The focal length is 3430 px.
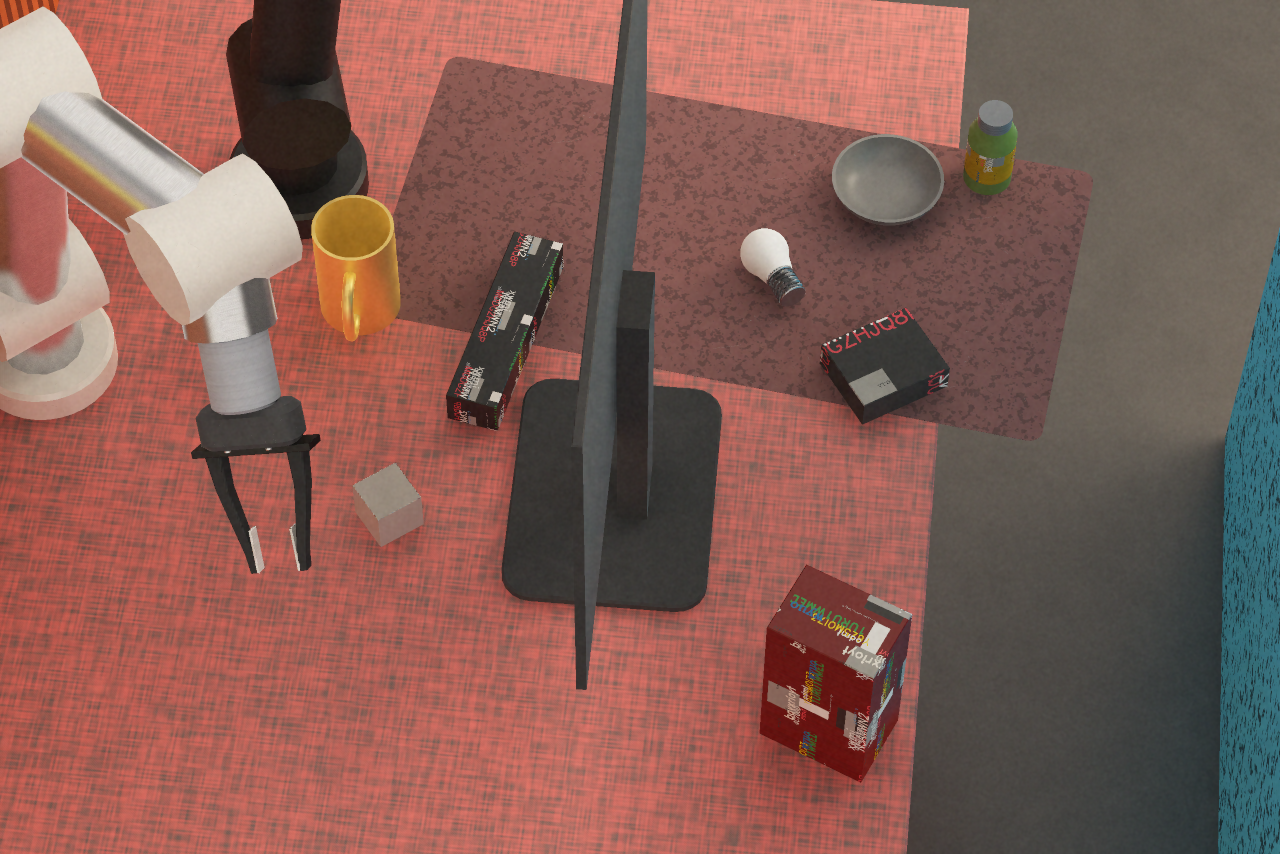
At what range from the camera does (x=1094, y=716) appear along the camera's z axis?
3531 mm

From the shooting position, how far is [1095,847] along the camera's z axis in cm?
344.6

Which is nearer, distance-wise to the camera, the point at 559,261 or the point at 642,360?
the point at 642,360

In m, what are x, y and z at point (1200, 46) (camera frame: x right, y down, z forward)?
(0.660, -0.448, 4.039)

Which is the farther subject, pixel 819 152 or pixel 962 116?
pixel 962 116

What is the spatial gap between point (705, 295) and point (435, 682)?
1.472 ft

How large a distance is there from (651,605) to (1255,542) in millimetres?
824

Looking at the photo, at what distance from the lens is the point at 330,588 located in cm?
282.5

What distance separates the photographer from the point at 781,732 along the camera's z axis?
2.729m

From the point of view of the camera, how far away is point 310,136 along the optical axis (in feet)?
9.600

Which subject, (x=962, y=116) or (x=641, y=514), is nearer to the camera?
(x=641, y=514)

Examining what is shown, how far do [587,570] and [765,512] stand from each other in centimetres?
39.4

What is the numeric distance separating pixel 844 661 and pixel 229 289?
54.0 centimetres

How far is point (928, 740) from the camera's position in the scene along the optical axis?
3514 mm

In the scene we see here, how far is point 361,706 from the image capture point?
9.064 ft

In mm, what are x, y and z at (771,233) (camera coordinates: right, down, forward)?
(114, -168, 2983)

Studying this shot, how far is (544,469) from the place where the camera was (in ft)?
9.450
